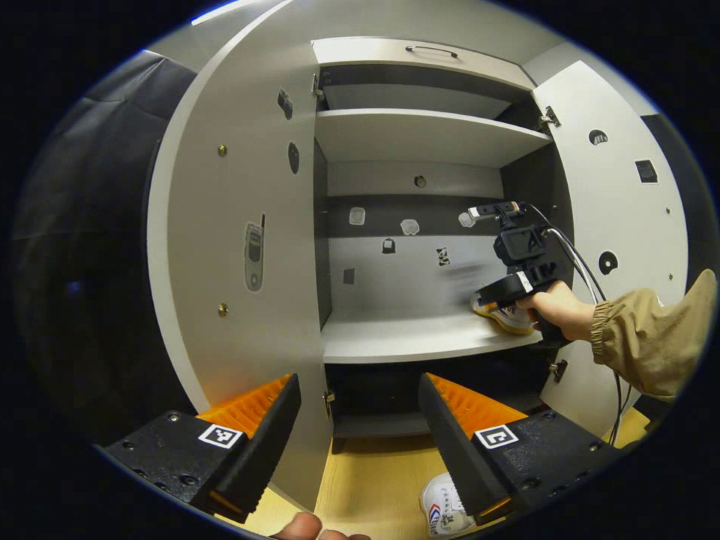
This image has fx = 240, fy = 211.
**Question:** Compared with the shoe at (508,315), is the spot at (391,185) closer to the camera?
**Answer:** no

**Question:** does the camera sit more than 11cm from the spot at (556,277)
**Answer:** yes

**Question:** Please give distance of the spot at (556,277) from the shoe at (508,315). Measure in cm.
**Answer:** 13

